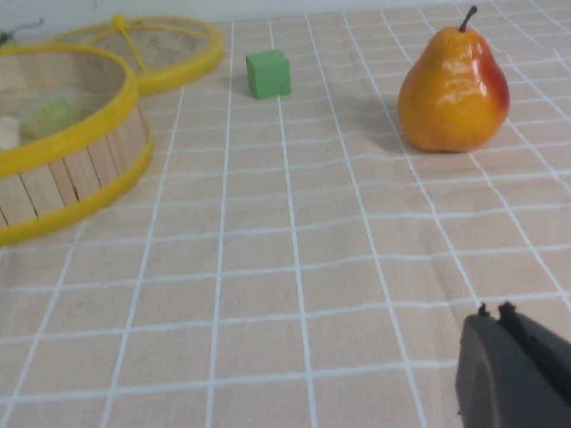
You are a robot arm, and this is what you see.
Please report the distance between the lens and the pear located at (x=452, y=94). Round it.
About 0.40 metres.
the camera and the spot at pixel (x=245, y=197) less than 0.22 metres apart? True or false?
False.
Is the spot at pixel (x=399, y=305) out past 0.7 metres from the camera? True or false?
False.
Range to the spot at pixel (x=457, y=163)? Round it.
About 0.42 metres.
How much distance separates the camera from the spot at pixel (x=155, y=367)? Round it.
About 0.28 metres.
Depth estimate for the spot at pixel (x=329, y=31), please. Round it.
About 0.69 metres.
